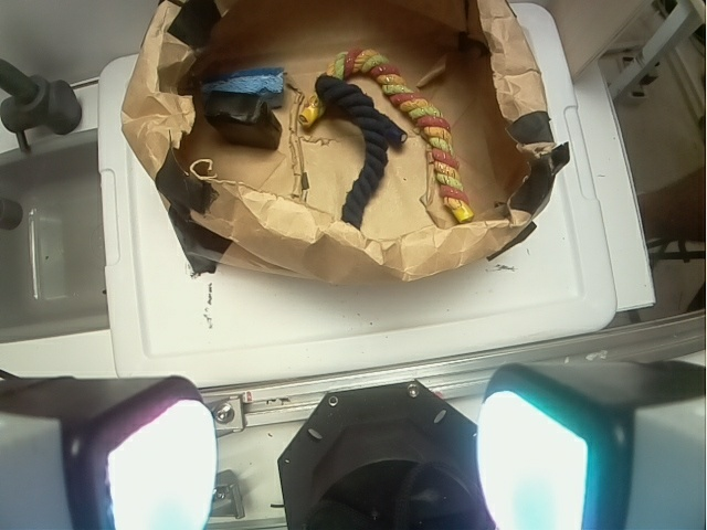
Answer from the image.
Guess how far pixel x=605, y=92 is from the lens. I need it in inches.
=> 11.7
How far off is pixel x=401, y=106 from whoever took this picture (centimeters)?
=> 29.3
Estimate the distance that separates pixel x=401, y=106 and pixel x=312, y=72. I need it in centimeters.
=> 8.2
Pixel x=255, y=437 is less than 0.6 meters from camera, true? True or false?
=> true
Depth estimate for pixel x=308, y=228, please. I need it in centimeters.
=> 17.5
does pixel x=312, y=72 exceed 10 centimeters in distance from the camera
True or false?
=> true
